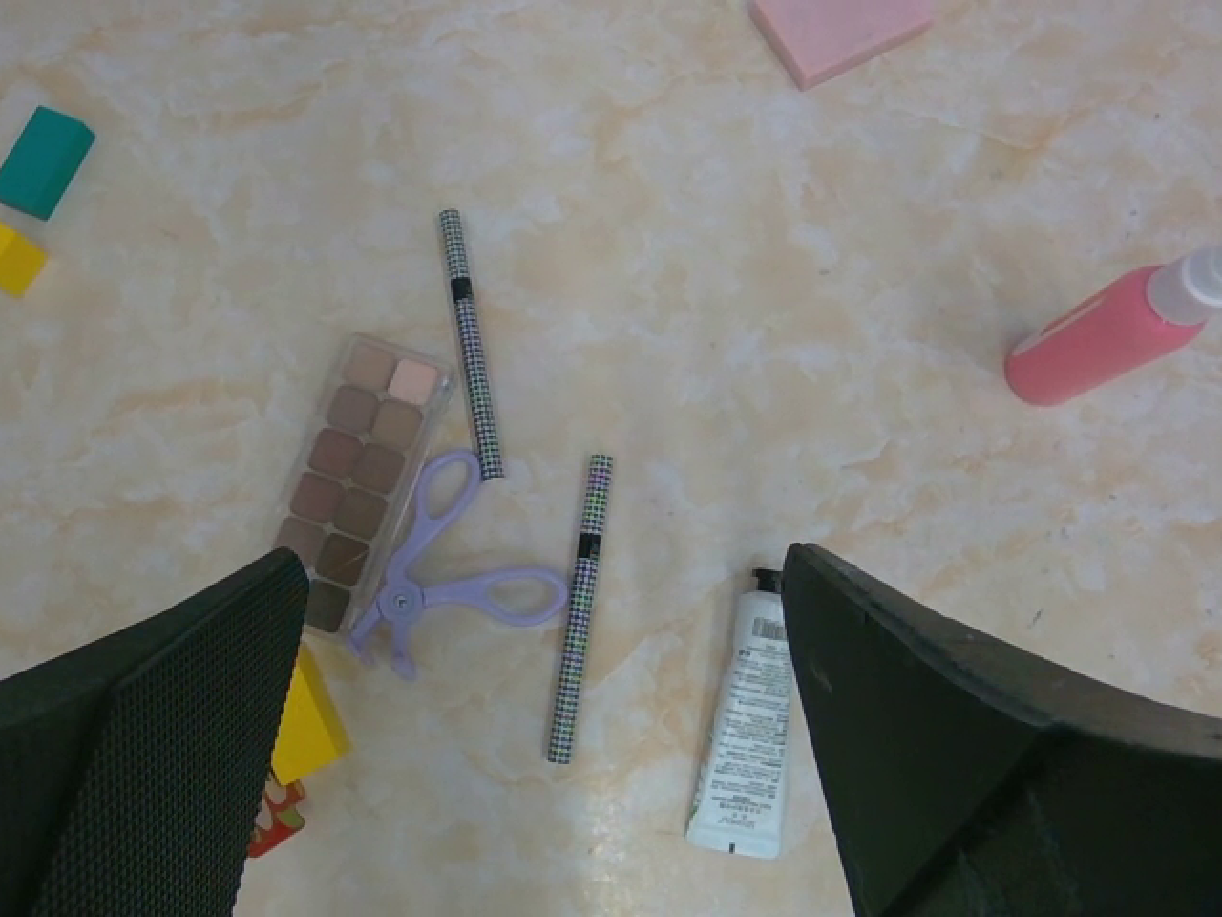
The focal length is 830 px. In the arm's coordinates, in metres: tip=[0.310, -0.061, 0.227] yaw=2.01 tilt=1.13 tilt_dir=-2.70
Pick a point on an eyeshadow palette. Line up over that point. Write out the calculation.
Eyeshadow palette: pixel (361, 478)
Going straight down, the gripper lands at: (551, 633)
Offset right in the picture ≈ -0.082 m
Offset up in the picture ≈ 0.065 m
Picture right, in the arm's axes = (cos(yaw), sin(yaw)) = (cos(2.01), sin(2.01)) = (-0.425, 0.905)
Picture up, in the arm's axes = (-sin(yaw), cos(yaw)) = (-0.905, -0.425)
Move = offset right · picture right + offset up · picture up = -0.082 · (-0.425, 0.905) + 0.065 · (-0.905, -0.425) = (-0.024, -0.102) m
New position = tip + move = (0.310, -0.061) + (-0.024, -0.102) = (0.286, -0.163) m
Length of the move = √((-0.024)² + (-0.102)²) = 0.105 m
Lined up before moving (within 0.02 m)? 0.105 ≥ 0.02, so no
